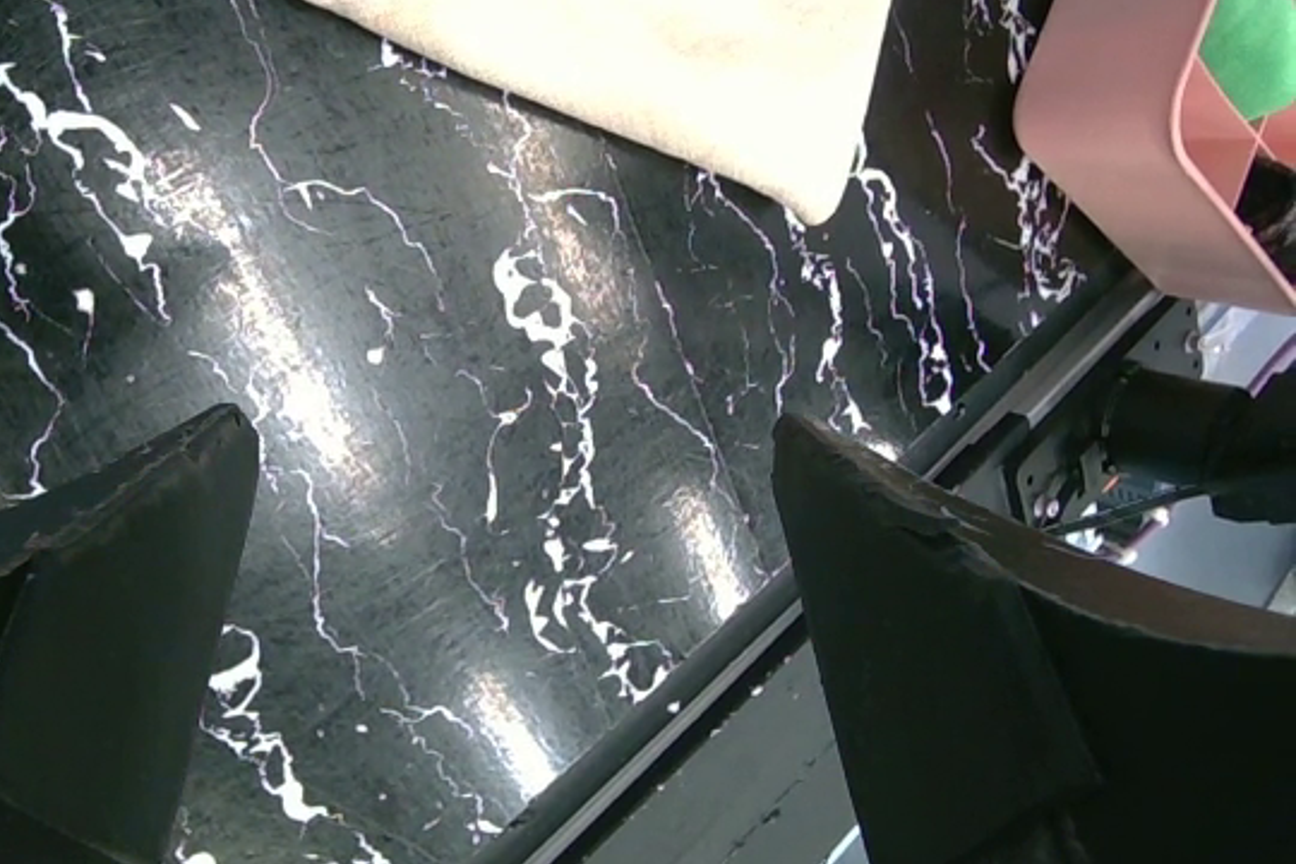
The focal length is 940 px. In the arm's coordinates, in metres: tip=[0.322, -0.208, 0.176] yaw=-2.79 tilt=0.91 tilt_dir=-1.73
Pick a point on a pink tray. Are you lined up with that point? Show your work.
Pink tray: at (1122, 116)
Spot straight below the gripper: (242, 317)
Offset right in the image ~ 0.377 m
Offset up in the image ~ 0.078 m
Image right, in the arm's axes = (cos(yaw), sin(yaw)) = (cos(-2.79), sin(-2.79)) = (-0.939, -0.344)
Image up, in the arm's axes = (-sin(yaw), cos(yaw)) = (0.344, -0.939)
Move = offset right * image right + offset up * image up = 0.377 * (-0.939, -0.344) + 0.078 * (0.344, -0.939) = (-0.327, -0.203) m
Target = tip + move = (0.322, -0.208) + (-0.327, -0.203) = (-0.005, -0.411) m
Distance to move = sqrt((-0.327)**2 + (-0.203)**2) = 0.385 m
Lined up (within 0.02 m)? 0.385 >= 0.02, so no
